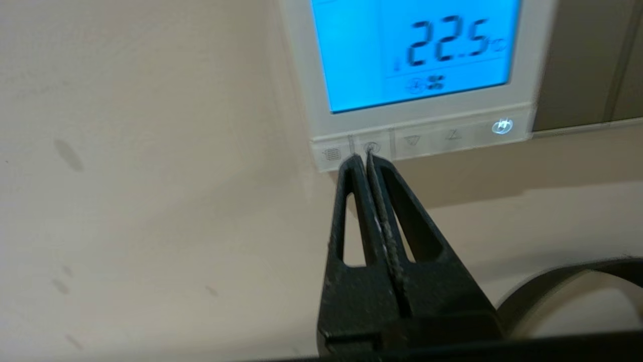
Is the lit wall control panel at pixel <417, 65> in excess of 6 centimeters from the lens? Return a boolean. True
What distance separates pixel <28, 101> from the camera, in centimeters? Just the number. 13.1
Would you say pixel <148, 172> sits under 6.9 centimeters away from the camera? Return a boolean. False
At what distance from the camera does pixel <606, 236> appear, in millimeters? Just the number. 182
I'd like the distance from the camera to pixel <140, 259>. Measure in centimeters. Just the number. 18.6
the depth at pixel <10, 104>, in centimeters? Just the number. 13.1
